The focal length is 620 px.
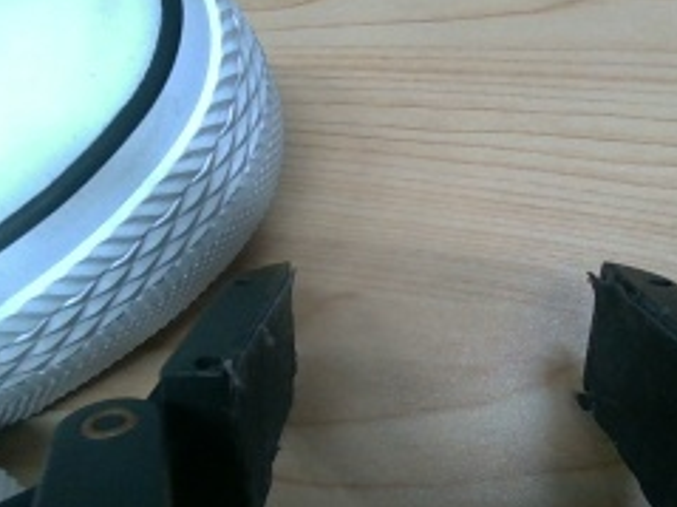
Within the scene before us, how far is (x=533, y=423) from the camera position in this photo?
0.10m

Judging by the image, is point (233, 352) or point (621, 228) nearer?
point (233, 352)

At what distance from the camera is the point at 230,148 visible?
3.79 inches

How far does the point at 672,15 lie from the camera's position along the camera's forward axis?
0.16 m

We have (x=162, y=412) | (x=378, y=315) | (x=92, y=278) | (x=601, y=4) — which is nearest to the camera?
(x=162, y=412)

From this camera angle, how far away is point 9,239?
0.08 m

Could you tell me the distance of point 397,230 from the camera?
12.6cm

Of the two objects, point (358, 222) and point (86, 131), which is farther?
point (358, 222)

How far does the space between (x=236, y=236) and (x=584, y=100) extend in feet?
0.29

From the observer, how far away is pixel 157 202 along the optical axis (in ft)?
0.29

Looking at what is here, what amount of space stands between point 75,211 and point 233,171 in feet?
0.08

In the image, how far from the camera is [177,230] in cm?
9.4

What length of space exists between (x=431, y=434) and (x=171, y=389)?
2.01 inches

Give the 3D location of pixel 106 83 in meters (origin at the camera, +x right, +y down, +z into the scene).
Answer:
(-0.032, -0.023, 0.088)

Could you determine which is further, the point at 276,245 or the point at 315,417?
the point at 276,245

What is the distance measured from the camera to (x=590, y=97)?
14.3 cm

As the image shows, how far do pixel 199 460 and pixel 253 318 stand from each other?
0.02 m

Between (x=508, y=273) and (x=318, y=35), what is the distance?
3.27 inches

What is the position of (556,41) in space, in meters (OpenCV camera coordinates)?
(0.055, -0.053, 0.154)

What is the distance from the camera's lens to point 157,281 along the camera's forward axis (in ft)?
0.32

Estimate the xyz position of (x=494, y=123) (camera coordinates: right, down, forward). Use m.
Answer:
(0.036, -0.030, 0.140)

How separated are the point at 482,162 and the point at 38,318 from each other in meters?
0.09

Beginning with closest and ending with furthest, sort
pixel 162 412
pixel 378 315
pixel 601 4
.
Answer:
pixel 162 412 < pixel 378 315 < pixel 601 4
